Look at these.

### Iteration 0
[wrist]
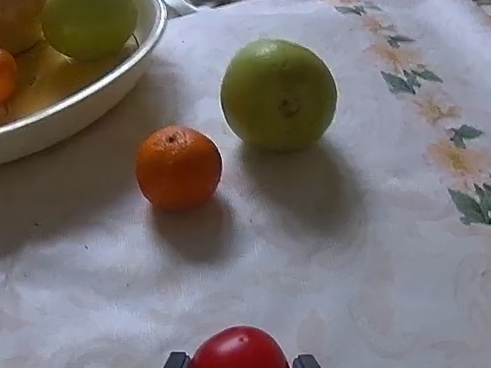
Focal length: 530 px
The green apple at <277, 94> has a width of five centimetres.
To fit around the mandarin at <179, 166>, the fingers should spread four centimetres.

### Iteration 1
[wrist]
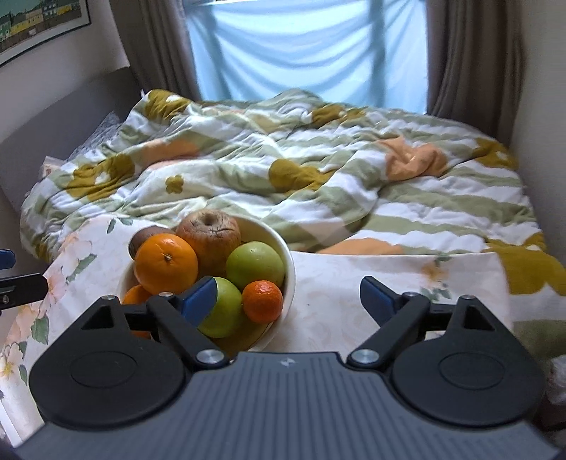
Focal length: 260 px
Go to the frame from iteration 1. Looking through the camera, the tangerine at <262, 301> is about twenty centimetres away.
